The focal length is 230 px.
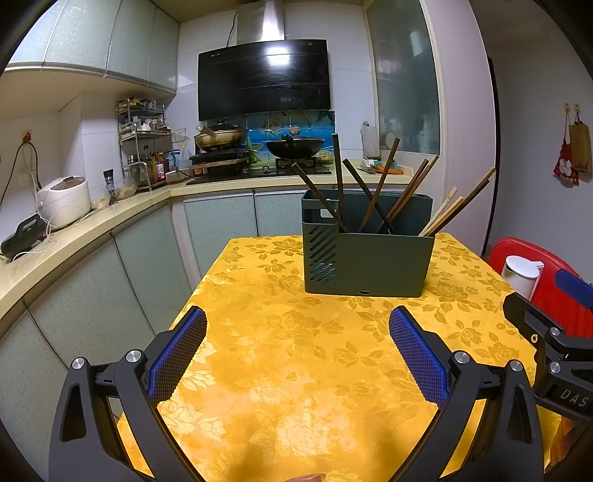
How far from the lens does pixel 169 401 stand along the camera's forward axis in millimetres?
190

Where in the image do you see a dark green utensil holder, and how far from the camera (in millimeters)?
(367, 259), 340 millimeters

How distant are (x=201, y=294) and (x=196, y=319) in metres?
0.332

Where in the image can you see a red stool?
[555, 292]

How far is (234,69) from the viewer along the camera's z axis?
1.083 meters

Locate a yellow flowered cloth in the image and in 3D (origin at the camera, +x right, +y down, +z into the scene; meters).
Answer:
(296, 370), at (0.001, 0.148, 0.245)

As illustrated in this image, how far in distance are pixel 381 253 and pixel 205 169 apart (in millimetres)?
1351

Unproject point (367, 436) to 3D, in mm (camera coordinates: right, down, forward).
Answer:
(69, 185, 156)

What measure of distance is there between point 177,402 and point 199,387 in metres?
0.035

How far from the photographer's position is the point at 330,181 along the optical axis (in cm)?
98.8

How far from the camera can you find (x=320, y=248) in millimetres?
349

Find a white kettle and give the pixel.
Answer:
(521, 274)

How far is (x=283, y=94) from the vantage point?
1175 mm

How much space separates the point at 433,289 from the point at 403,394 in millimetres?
231

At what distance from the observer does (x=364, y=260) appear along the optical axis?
1.119 feet

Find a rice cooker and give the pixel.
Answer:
(65,201)

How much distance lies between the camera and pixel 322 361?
25.5 cm

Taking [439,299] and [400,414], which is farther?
[439,299]

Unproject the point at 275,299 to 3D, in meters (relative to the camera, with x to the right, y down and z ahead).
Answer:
(-0.034, 0.089, 0.378)

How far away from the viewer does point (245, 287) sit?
0.413 metres

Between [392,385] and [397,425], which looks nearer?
[397,425]

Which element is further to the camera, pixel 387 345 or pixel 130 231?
pixel 130 231
